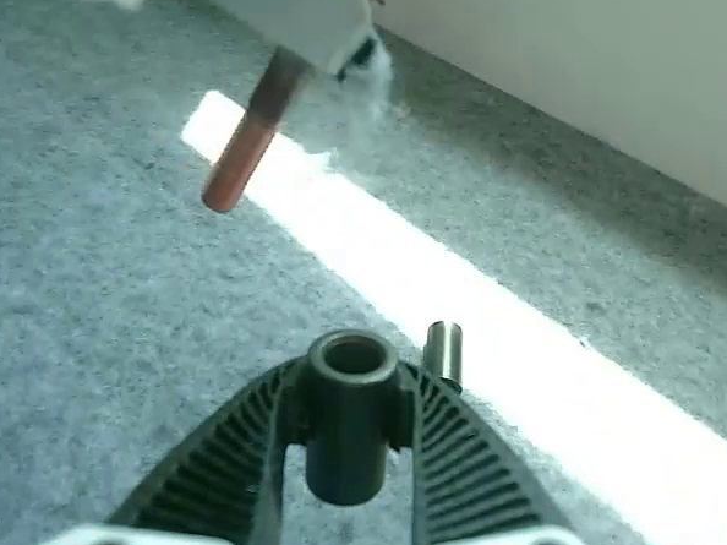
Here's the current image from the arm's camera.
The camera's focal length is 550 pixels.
**What's the distance from my viewpoint to the spot at pixel <427, 38> (cm)? Roughly is fine.**
52 centimeters

**In this picture, how far from the camera is the black tubular sleeve at <344, 431> (cm)? Roughly is fine.**
12 centimeters

**Estimate the distance between the camera and the spot at pixel <67, 350>. Report lengths in cm. Roughly is fine.**
25 centimeters

